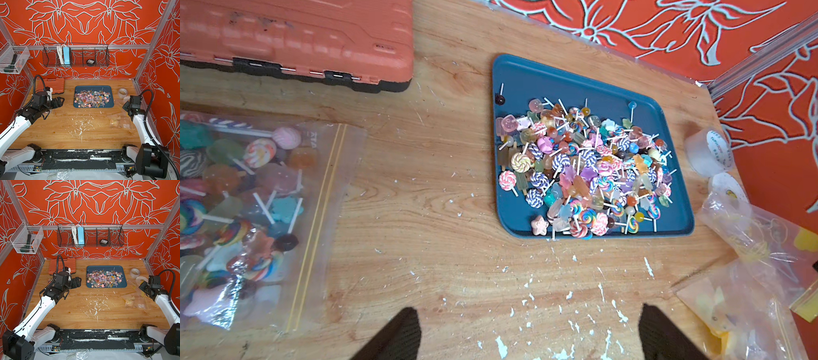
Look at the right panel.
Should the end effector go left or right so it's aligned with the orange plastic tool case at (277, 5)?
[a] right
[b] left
[b]

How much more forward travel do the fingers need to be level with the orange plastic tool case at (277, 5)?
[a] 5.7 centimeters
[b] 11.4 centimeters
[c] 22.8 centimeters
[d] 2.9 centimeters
[c]

